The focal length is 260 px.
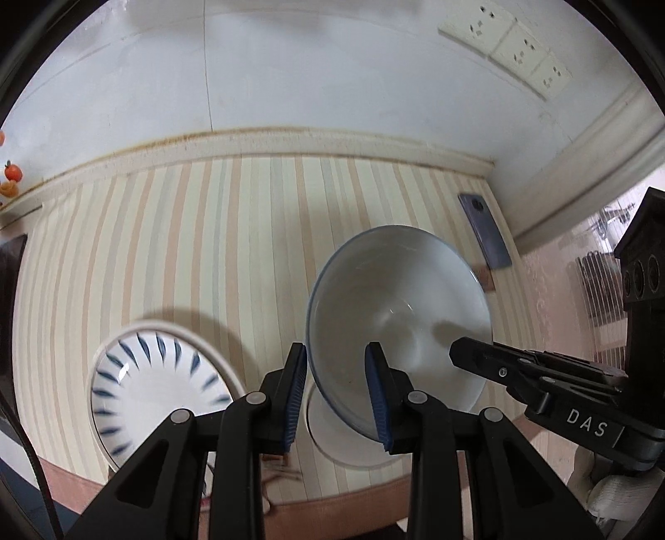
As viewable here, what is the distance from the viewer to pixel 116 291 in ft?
0.78

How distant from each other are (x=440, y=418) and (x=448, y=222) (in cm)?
39.0

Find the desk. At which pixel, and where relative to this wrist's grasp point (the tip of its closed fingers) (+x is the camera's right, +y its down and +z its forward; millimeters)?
(208, 233), offset (-160, -96, 160)

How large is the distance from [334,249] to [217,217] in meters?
0.16

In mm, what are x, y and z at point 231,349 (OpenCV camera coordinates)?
(-112, 74, 255)

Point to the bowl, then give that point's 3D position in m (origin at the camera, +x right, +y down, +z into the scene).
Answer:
[399, 308], at (0.042, 0.017, 0.159)

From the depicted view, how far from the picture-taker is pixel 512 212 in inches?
17.65

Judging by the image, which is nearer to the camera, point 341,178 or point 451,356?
point 451,356

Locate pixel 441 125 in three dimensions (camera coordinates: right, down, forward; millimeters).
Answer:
(178, -261, 339)

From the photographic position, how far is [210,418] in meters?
0.07

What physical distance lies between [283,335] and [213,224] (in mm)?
167

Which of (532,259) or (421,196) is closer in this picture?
(421,196)

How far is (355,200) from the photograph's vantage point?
1.171 ft

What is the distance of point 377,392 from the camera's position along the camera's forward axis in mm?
86

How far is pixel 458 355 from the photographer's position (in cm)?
14.0

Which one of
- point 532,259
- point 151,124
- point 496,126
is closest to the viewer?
point 151,124

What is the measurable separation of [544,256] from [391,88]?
0.48m

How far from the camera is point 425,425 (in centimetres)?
6.3

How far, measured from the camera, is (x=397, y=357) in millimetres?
157
